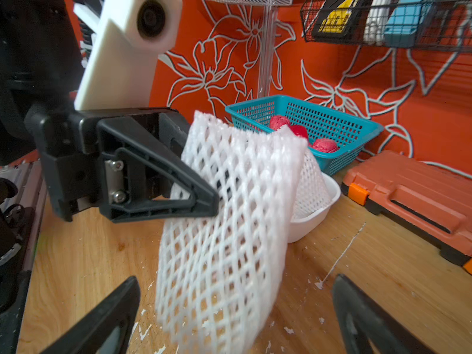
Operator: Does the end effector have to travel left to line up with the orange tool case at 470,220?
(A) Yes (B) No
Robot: B
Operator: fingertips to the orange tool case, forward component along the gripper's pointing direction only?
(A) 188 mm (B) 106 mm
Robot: A
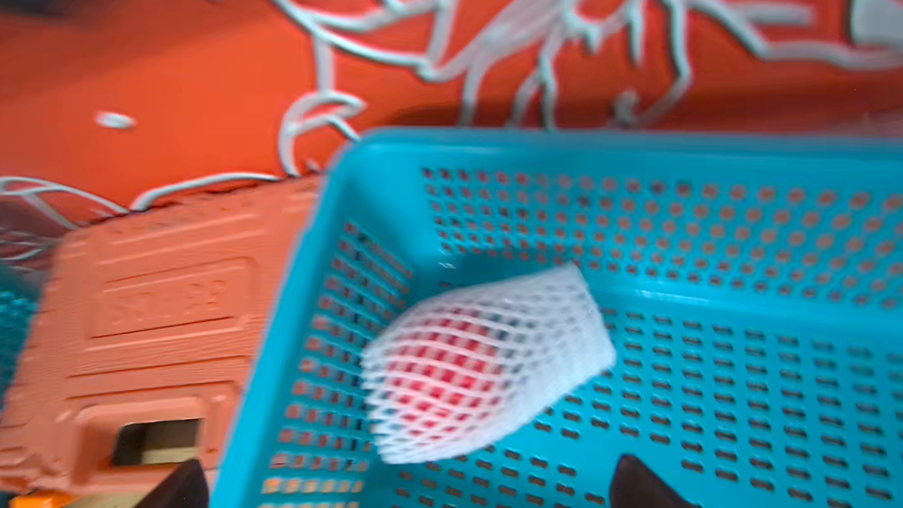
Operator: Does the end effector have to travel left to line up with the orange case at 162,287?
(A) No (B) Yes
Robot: B
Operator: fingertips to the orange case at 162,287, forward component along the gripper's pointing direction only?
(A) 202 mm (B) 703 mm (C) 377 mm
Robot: A
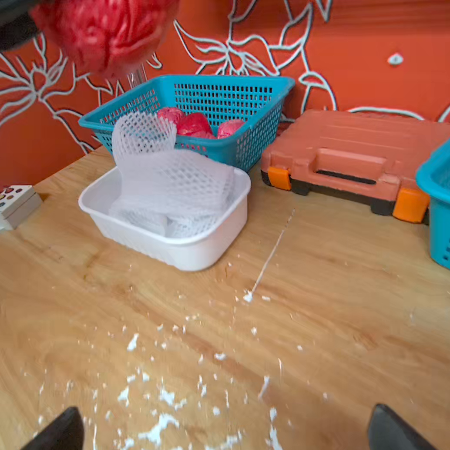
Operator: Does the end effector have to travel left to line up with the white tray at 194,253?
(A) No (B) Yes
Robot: B
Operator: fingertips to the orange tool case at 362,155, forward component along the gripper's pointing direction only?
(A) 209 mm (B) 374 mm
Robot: B
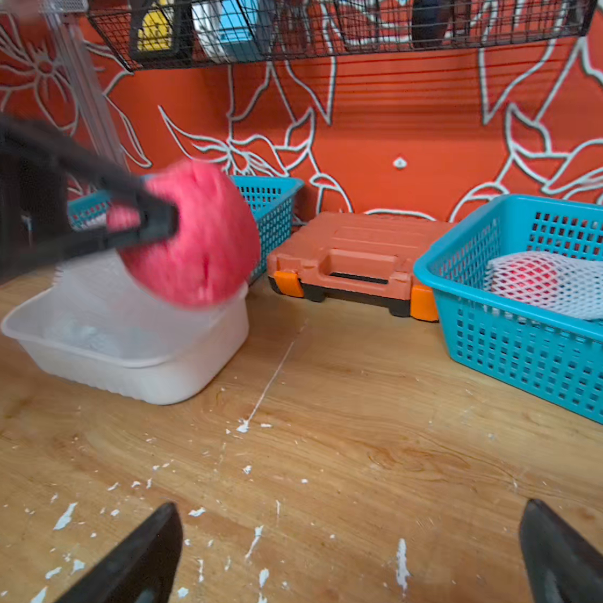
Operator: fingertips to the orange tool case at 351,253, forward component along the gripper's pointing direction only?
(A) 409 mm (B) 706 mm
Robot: A
